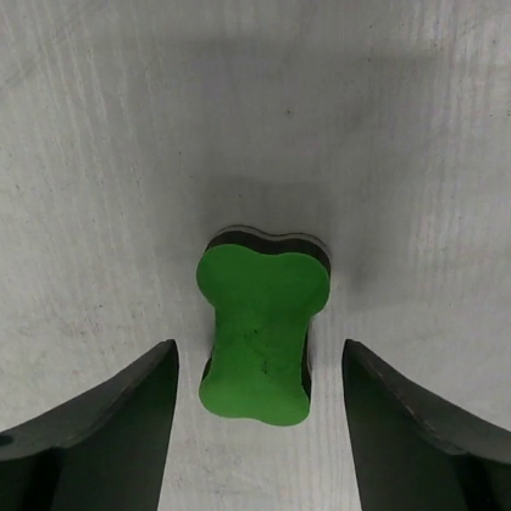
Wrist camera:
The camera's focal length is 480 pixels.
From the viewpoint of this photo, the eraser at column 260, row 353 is 15.4 centimetres away.
